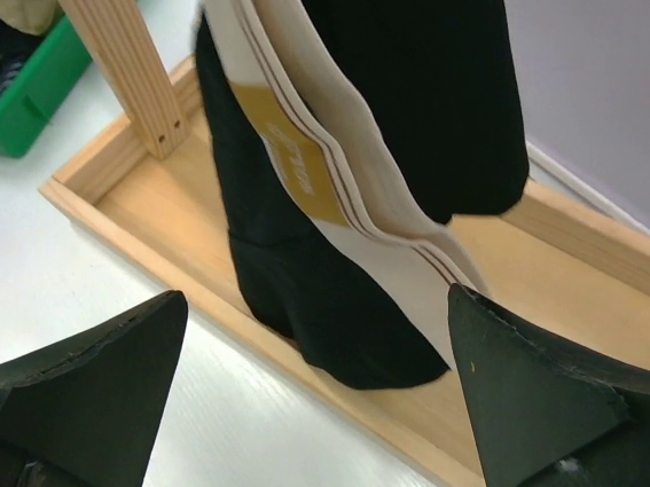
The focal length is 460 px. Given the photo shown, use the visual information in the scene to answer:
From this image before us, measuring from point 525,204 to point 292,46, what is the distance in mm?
310

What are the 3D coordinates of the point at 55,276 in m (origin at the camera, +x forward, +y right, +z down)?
(0.401, -0.239, 0.029)

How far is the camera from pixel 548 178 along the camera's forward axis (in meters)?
0.44

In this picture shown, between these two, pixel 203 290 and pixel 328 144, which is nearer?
pixel 328 144

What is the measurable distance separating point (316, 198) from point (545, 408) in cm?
9.6

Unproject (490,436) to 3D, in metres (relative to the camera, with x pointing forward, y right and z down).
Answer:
(0.110, 0.040, 0.047)

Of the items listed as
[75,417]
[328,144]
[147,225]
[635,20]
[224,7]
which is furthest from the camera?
[147,225]

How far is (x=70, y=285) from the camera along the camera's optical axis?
39.7 centimetres

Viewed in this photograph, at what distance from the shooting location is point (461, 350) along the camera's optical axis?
0.13 meters

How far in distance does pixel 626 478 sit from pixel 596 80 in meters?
0.38

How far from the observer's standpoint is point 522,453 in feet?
0.30

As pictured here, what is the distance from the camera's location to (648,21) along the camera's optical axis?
30.3 centimetres

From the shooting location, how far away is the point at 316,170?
0.14 m

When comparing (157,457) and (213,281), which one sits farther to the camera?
(213,281)

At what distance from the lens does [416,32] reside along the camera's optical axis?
13.7cm

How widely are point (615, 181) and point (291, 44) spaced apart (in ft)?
1.30

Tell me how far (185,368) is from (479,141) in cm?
29.1

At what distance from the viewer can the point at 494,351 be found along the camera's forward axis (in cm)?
10.6

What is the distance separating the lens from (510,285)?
1.222ft

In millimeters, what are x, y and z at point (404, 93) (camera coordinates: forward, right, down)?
(150, 26, -50)

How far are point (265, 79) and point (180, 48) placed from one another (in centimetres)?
47.3

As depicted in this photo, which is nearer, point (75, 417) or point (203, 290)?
point (75, 417)

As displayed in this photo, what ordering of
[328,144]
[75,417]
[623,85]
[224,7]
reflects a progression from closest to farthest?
[75,417] → [224,7] → [328,144] → [623,85]
